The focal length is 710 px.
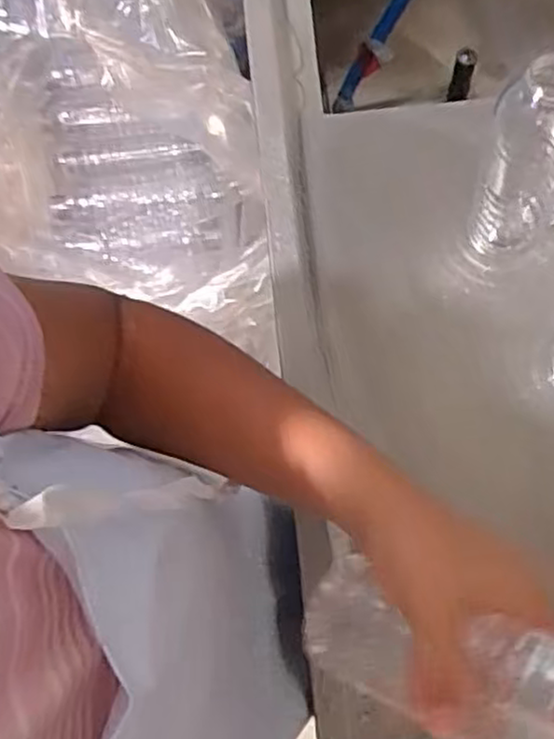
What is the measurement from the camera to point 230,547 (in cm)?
41.5

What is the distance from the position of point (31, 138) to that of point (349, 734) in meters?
0.88

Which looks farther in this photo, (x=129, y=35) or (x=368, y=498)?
(x=129, y=35)

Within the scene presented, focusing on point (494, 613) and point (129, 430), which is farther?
point (129, 430)

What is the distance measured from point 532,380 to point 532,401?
0.02 metres

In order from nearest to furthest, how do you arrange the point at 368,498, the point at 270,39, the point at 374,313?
the point at 368,498, the point at 374,313, the point at 270,39

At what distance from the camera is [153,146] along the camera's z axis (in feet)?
3.38

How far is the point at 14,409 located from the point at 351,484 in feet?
0.52

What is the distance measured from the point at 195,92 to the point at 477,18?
2.073ft

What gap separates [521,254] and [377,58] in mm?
481

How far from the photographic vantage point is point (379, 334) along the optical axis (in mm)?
590

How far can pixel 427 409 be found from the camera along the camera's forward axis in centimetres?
59.9

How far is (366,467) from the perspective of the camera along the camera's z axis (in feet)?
1.19

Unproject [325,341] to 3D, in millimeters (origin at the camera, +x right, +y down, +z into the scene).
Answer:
(43, -23, 599)

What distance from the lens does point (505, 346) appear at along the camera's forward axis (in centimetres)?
57.6

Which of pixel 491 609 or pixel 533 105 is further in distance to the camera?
pixel 533 105

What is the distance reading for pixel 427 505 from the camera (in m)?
0.34

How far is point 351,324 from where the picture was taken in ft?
1.94

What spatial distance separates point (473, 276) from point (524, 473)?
172 mm

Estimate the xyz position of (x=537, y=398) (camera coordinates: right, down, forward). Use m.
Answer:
(0.220, 0.025, 0.578)

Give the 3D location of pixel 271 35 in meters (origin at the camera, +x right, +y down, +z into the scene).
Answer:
(-0.002, -0.307, 0.670)

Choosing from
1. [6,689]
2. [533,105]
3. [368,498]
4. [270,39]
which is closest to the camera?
[6,689]

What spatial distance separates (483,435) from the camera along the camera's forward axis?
1.943 feet
